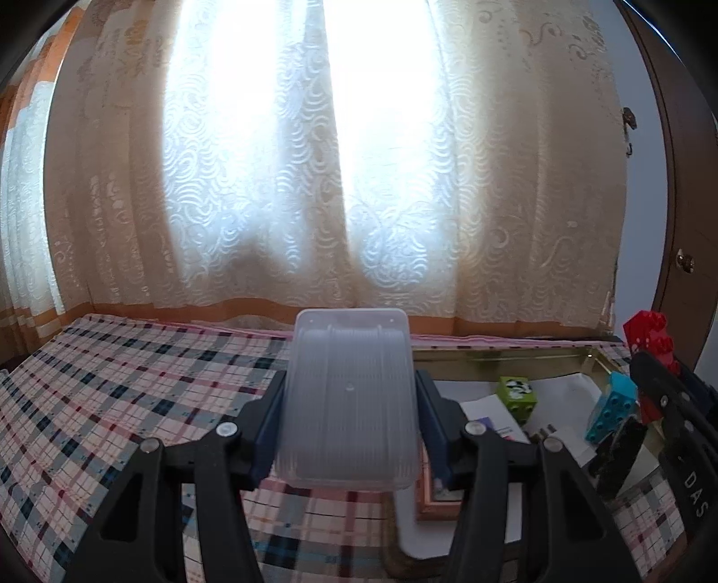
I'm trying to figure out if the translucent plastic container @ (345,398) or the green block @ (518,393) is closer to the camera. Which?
translucent plastic container
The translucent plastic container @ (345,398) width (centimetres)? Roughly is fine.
5
